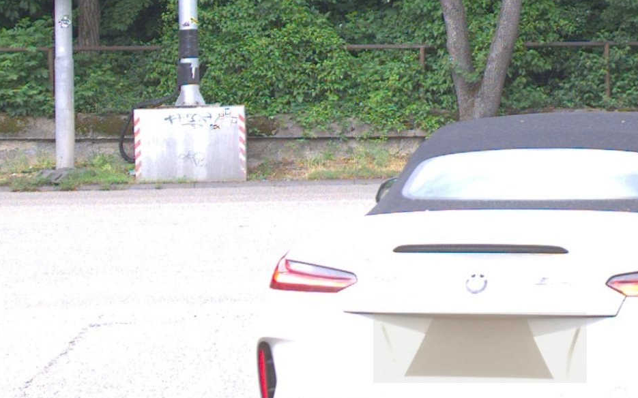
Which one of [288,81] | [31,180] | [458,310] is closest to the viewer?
[458,310]

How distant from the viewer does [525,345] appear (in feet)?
24.0

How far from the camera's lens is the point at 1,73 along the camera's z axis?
31.8 meters

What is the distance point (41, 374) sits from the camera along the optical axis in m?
11.6

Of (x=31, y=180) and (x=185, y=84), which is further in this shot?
(x=185, y=84)

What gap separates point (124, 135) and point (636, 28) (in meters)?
7.27

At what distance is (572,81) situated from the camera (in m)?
32.2

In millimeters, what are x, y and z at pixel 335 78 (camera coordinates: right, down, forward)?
(219, -1637, 31869)

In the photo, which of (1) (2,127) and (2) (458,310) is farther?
(1) (2,127)

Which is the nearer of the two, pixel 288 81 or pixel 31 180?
pixel 31 180

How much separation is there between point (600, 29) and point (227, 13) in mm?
5240

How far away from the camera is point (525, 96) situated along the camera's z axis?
31.8 m

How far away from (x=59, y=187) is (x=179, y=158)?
1.57 metres

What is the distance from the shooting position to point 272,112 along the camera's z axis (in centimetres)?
3151

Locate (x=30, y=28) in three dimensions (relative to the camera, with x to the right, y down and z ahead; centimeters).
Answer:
(-392, -230, 3178)

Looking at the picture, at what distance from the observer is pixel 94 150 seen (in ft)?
99.9

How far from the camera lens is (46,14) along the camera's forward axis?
112ft

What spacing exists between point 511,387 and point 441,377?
0.23m

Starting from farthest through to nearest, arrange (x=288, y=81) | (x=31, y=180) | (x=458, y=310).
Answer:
(x=288, y=81) → (x=31, y=180) → (x=458, y=310)

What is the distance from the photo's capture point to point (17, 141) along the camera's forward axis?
1232 inches

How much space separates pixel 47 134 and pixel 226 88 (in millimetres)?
2485

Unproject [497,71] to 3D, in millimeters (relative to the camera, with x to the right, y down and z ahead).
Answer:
(2372, -1676, 30996)

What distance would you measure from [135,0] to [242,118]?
511 cm
